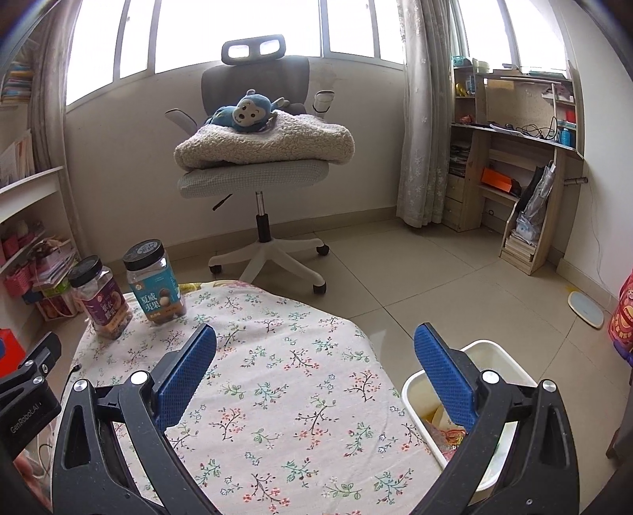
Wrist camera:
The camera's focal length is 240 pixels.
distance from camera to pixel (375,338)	0.737m.
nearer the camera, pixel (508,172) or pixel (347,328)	Pixel (347,328).
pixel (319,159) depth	0.692m.
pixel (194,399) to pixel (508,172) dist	1.885m.
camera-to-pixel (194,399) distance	0.293m.
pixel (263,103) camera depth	0.618m.
